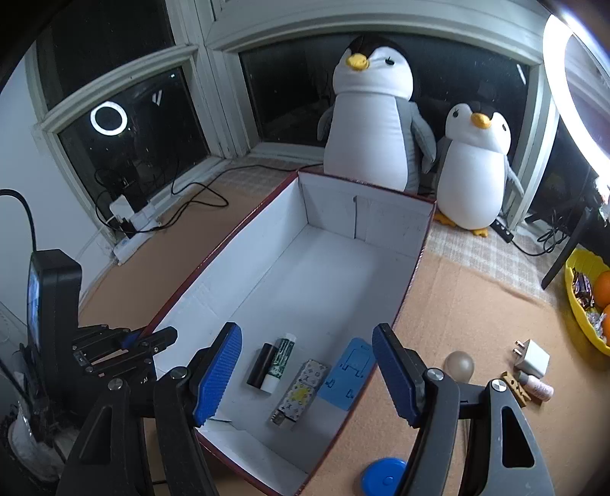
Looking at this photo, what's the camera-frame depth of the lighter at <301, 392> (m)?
around 0.217 meters

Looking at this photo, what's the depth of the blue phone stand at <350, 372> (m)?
around 0.226 meters

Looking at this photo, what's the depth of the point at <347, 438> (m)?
around 0.188 meters

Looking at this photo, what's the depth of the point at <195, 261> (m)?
around 0.375 meters

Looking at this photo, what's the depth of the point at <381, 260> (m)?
around 0.321 meters

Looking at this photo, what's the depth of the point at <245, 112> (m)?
around 0.536 meters

